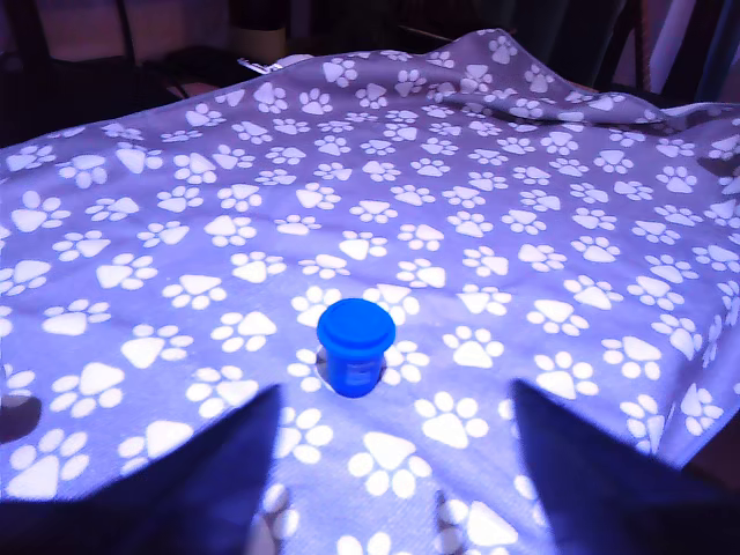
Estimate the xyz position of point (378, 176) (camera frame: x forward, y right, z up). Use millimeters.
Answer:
(430, 4, 88)

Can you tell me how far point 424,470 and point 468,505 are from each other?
2.3 centimetres

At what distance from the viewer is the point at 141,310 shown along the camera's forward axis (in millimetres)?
288

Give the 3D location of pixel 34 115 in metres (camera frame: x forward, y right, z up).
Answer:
(0.447, -0.290, 0.143)

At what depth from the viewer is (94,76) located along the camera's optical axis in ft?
1.710

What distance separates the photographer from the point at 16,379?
24.5cm

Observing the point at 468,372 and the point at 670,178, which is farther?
the point at 670,178

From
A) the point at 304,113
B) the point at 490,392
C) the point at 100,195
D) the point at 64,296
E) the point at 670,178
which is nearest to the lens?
the point at 490,392

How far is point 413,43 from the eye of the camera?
2.150ft

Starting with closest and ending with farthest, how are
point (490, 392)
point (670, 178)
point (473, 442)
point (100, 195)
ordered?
point (473, 442) → point (490, 392) → point (100, 195) → point (670, 178)

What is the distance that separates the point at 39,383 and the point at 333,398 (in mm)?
137

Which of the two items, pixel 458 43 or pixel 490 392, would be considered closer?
pixel 490 392

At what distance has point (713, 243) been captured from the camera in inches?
15.42

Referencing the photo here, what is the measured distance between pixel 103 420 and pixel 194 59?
1.568 feet

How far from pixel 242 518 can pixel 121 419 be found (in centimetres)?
16.1

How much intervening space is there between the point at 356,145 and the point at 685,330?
0.298 meters

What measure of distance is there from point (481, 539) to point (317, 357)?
4.55 inches

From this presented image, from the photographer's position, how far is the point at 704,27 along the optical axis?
1599 millimetres

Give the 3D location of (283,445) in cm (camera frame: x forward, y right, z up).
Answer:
(23.1, -4.0, -7.2)

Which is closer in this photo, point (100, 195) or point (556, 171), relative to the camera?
point (100, 195)

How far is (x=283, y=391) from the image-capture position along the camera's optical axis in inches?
9.97

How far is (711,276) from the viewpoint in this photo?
35.9 centimetres

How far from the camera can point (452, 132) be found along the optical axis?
0.509m
